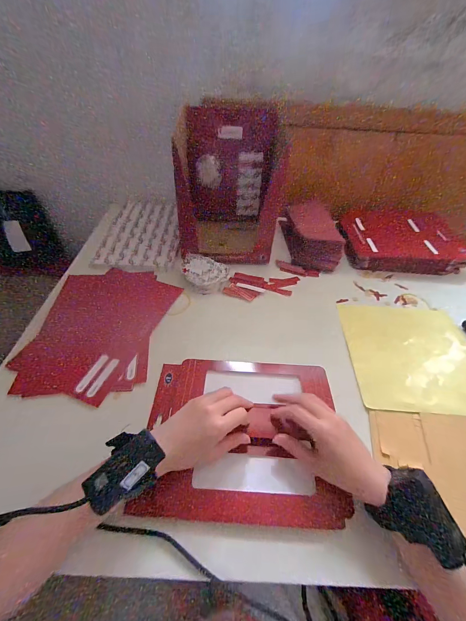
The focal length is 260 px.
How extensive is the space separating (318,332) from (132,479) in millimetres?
368

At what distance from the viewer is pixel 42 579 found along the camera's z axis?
0.802 ft

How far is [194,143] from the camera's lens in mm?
591

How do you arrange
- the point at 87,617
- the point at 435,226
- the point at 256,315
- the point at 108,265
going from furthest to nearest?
the point at 435,226
the point at 108,265
the point at 256,315
the point at 87,617

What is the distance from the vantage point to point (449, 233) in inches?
24.12

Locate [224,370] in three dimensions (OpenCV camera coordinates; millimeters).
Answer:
(-13, 96, 417)

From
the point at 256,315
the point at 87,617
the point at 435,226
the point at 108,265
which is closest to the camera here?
the point at 87,617

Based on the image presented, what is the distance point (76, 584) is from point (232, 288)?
0.453 meters

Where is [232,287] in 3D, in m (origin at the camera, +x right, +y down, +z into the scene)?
(-0.001, -0.048, 0.545)

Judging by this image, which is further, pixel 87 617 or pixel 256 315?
pixel 256 315

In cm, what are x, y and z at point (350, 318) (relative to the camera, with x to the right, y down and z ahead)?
(23.2, 1.5, 51.7)

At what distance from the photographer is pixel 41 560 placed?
0.821 ft

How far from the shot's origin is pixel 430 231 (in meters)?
0.634

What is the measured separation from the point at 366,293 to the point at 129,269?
51.0cm

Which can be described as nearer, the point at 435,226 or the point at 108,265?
the point at 108,265

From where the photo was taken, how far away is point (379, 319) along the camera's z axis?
51.9 centimetres

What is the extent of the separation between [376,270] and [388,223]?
122 millimetres

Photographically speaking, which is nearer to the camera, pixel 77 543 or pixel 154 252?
pixel 77 543

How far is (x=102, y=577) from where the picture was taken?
10.80 inches

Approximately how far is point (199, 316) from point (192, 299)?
47mm

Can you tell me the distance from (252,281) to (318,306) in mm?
148

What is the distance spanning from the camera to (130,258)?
1.917 feet

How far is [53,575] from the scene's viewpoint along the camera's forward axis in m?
0.251
